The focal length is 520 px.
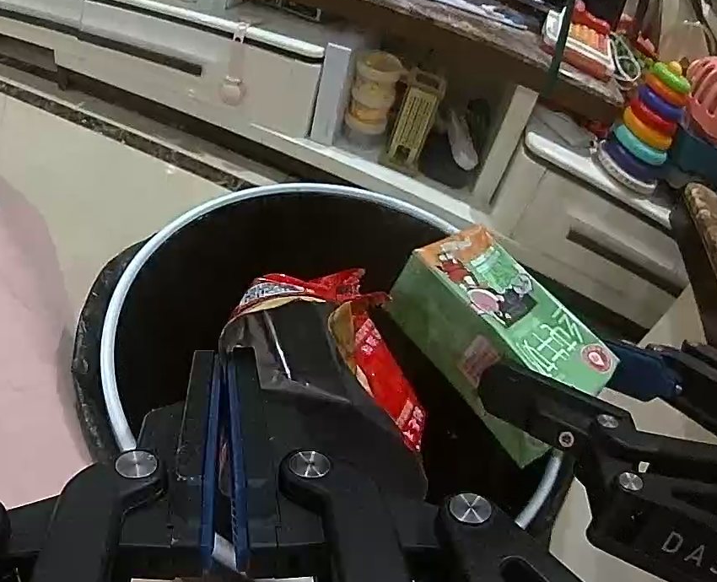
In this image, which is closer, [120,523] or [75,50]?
[120,523]

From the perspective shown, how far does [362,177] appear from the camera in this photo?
1.030m

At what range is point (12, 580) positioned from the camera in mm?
56

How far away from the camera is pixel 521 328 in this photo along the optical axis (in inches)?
7.04

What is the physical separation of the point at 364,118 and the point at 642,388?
91.2 centimetres

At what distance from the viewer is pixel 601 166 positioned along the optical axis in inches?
35.21

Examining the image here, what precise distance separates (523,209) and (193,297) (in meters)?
0.837

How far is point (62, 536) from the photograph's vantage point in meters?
0.057

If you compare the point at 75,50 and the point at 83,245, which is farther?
the point at 75,50

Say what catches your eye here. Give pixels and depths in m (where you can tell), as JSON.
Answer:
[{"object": "black trash bin", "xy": [115, 352], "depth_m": 0.175}, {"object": "red snack wrapper", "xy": [351, 343]}]

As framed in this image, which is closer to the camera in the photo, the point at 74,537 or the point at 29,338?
the point at 74,537

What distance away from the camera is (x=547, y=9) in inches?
34.98

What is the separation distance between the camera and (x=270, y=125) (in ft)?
3.352

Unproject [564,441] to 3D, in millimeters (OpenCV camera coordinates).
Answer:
(64, 45, 143)

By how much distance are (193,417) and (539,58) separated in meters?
0.924

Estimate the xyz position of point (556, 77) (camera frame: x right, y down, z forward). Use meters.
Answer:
(0.371, -0.354, 0.823)

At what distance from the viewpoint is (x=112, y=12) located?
929mm

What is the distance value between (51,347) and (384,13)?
0.841 meters
